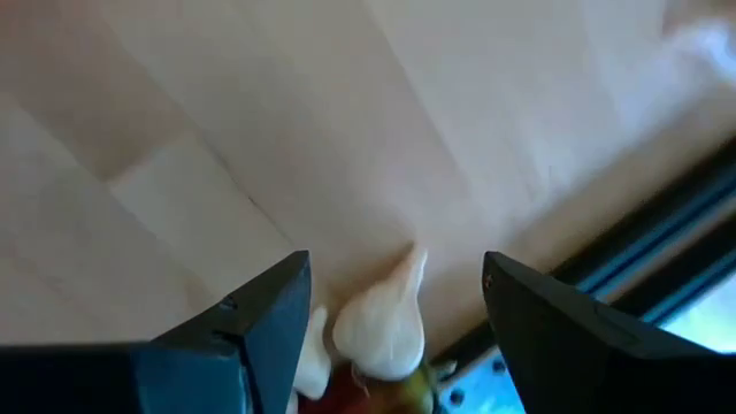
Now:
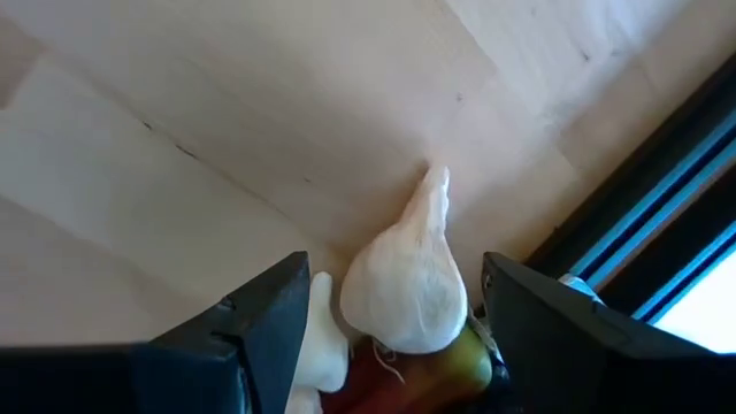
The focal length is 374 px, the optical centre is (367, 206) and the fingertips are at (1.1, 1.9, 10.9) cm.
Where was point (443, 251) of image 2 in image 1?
[414, 308]
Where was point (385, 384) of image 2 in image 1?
[352, 402]
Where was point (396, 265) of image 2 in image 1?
[379, 310]
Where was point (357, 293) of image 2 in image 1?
[347, 326]
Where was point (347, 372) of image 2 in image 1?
[327, 386]
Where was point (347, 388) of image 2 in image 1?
[321, 401]
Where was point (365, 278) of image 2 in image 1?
[355, 316]
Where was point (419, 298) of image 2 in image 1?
[392, 337]
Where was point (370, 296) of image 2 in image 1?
[357, 329]
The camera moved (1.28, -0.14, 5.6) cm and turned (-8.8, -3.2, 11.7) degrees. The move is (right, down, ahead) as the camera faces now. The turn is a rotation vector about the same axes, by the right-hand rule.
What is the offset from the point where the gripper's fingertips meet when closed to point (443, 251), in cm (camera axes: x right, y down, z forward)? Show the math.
Match in image 1: (414, 308)
Lens distortion: small, but the point shifts too little to triangulate reliably
Estimated depth ≈ 13.4 cm
Right of the camera = (x - centre x) · depth / focal length = (443 - 367) · 13.4 / 374 = 2.7 cm
Down from the camera = (y - centre y) · depth / focal length = (251 - 206) · 13.4 / 374 = 1.6 cm
From the fingertips = (right, down, depth) - fingertips = (2.7, 1.6, 13.4) - (1.1, 1.9, 10.9) = (1.6, -0.3, 2.5) cm
Between the fingers? no
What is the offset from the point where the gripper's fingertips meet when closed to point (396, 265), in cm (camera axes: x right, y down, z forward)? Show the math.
Match in image 1: (379, 310)
Lens distortion: small
Corrected for the turn = (379, 310) rotated by (8.8, 3.2, -11.7) degrees = (414, 244)
Disparity in y = 244 - 265 = -21 px
Pixels from centre = 244 - 206 = 38 px
Depth = (focal length · move down - pixels from centre · move ahead) / disparity = (374 · (-0.14) - 38 · 5.6) / (-21) = (-52.36 - 212.8) / (-21) = -265.16 / (-21) = 12.6 cm
Right of the camera = (x - centre x) · depth / focal length = (396 - 367) · 12.6 / 374 = 1.0 cm
Down from the camera = (y - centre y) · depth / focal length = (265 - 206) · 12.6 / 374 = 2.0 cm
From the fingertips = (right, down, depth) - fingertips = (1.0, 2.0, 12.6) - (1.1, 1.9, 10.9) = (-0.1, 0.1, 1.7) cm
Between the fingers? no
